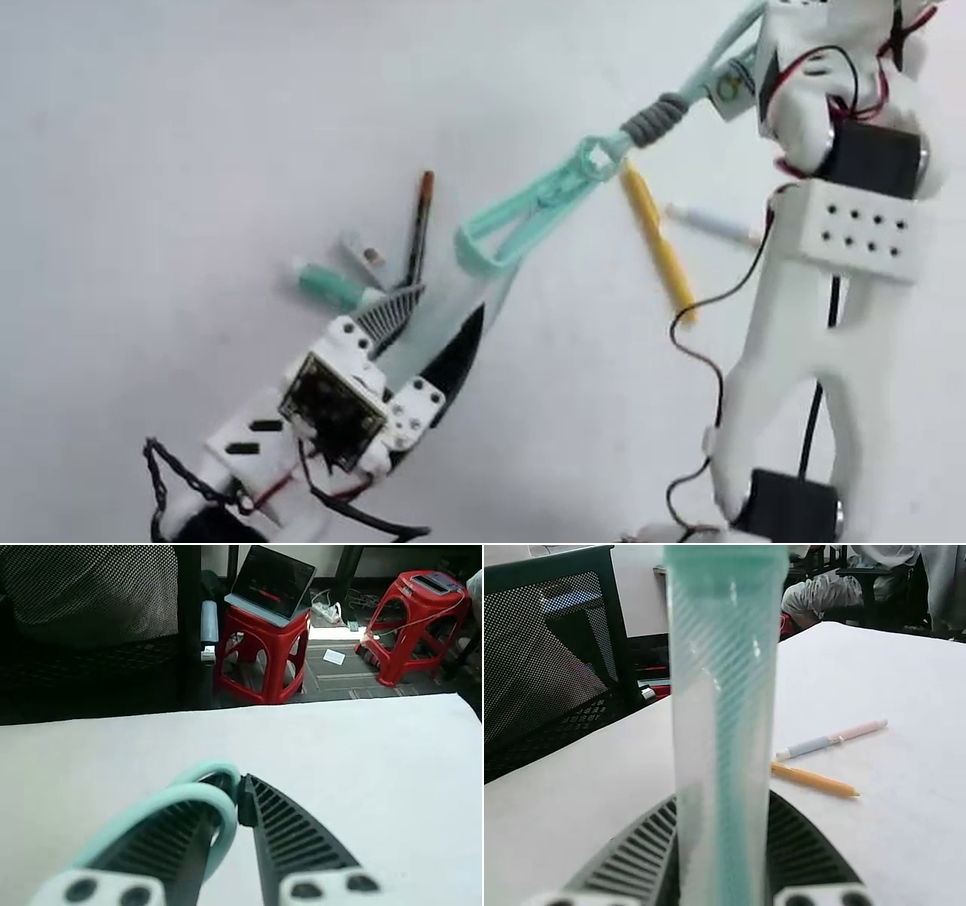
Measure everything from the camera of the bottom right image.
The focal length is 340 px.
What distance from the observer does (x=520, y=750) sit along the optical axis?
2.451 ft

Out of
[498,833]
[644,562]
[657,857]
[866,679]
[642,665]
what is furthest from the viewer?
[644,562]

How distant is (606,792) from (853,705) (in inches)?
13.31

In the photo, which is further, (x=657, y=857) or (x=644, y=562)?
(x=644, y=562)

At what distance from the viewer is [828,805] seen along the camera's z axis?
0.323 m

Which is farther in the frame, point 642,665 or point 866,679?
point 642,665

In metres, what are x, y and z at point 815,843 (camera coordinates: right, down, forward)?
(0.033, 0.044, 0.127)

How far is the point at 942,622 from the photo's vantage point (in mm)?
1570

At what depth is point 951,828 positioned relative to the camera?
27.9 centimetres

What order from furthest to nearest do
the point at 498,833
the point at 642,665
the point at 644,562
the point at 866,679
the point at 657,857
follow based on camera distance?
the point at 644,562 > the point at 642,665 > the point at 866,679 > the point at 498,833 > the point at 657,857

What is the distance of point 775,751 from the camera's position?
40.8 cm

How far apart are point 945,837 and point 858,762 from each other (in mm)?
110

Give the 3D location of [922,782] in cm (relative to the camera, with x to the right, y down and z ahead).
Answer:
(18.8, 5.5, 32.8)

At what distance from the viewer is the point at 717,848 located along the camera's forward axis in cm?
13.1

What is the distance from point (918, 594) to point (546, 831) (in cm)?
196.9

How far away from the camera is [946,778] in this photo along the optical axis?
0.327m

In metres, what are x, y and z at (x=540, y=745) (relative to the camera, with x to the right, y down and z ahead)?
(-0.418, 0.045, 0.767)

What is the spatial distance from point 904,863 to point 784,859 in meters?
0.189

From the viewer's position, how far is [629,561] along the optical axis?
85.27 inches

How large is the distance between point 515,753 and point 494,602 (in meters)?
0.316

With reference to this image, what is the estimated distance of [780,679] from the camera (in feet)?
1.899

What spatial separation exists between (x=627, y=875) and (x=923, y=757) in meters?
0.342

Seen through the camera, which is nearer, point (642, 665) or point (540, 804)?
point (540, 804)
